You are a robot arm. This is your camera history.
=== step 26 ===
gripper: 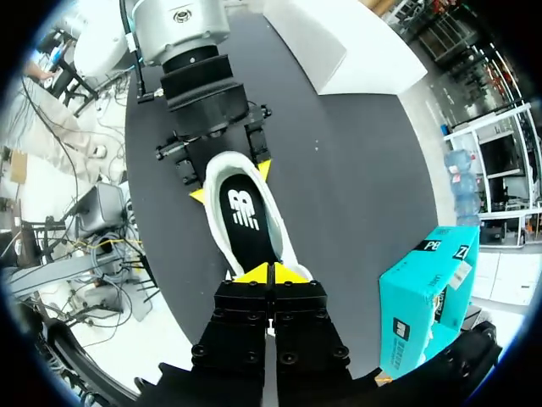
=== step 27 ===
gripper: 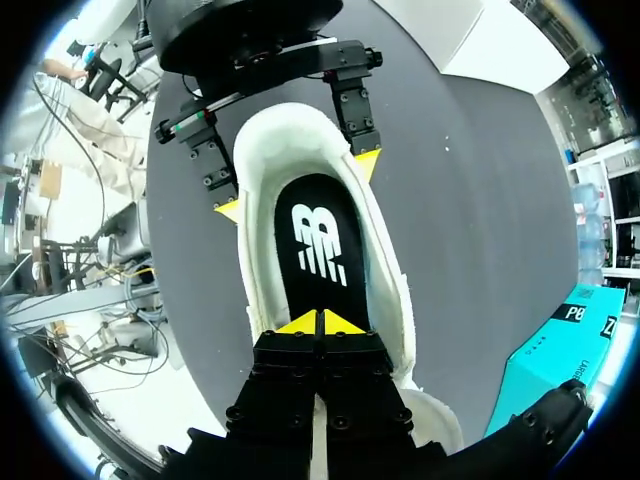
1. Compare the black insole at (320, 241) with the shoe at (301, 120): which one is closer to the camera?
Closer: the shoe
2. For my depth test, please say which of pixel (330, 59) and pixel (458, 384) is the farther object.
Pixel (458, 384), I'd say.
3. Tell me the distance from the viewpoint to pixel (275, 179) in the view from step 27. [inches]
4.6 inches from the camera.
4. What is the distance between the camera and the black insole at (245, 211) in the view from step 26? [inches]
9.4 inches.
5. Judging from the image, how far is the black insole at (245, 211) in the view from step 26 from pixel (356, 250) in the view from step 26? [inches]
8.8 inches
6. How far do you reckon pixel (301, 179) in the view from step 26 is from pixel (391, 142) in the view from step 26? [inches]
~10.3 inches
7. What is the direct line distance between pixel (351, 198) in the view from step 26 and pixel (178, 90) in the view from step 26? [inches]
Around 12.4 inches, point to point.
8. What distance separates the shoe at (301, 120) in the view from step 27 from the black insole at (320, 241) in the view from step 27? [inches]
Best guess: 2.9 inches.
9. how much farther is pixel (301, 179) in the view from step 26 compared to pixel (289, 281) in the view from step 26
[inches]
by 8.2 inches
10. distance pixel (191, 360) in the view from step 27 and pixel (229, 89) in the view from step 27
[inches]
Close to 10.5 inches.
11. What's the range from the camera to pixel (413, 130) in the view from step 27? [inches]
Its depth is about 7.3 inches.
